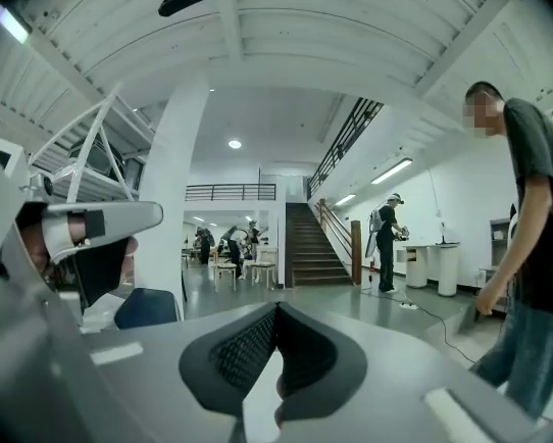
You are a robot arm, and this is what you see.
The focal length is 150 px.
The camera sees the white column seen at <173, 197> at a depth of 3.1 ft.
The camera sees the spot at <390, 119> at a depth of 5.4 ft.
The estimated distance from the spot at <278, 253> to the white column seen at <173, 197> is 7.2 ft.
